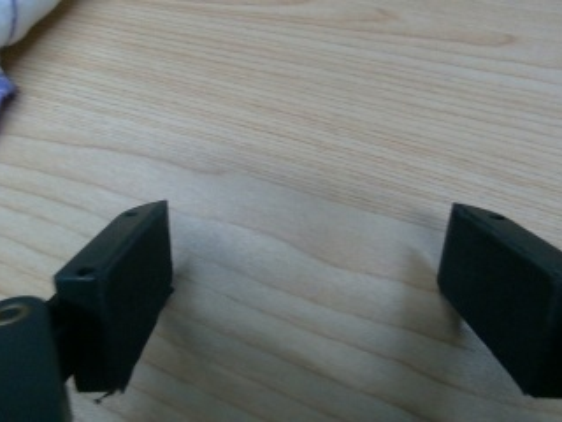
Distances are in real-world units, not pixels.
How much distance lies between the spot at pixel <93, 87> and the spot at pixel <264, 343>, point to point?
Around 10.8 cm.

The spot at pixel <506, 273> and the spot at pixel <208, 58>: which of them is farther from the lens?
The spot at pixel <208, 58>.

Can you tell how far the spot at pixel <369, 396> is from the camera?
Around 9.1 cm.

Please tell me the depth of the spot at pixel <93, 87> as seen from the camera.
Around 13.5 cm.

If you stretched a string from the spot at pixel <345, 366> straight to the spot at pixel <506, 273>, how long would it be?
Around 4.4 cm.

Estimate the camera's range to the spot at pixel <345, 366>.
Around 9.4 cm.

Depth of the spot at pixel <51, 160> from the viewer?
Around 12.0 cm.

